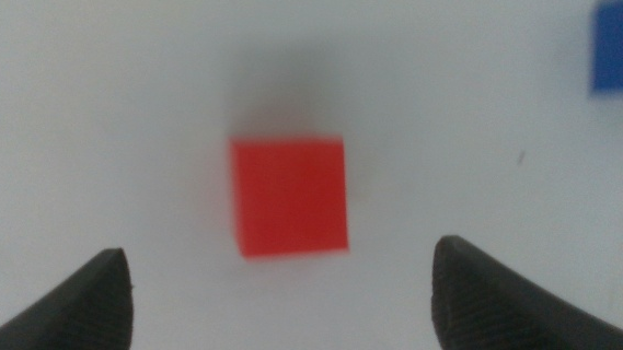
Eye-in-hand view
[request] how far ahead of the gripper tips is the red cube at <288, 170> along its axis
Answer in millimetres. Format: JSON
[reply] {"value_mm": 95}
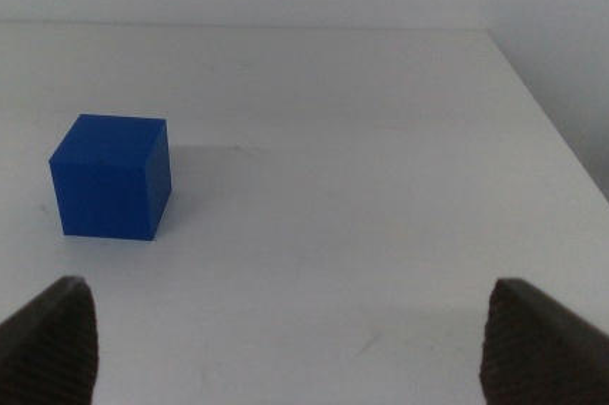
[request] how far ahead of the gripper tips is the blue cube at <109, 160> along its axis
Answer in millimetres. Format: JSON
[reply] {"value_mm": 212}
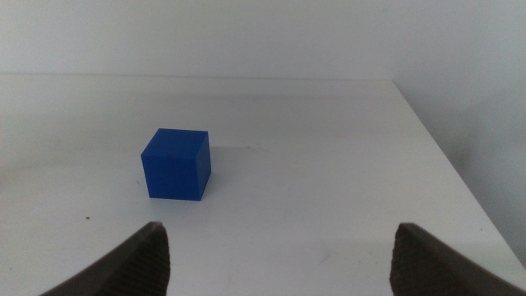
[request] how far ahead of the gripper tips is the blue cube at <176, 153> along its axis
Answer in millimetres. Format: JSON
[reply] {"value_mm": 216}
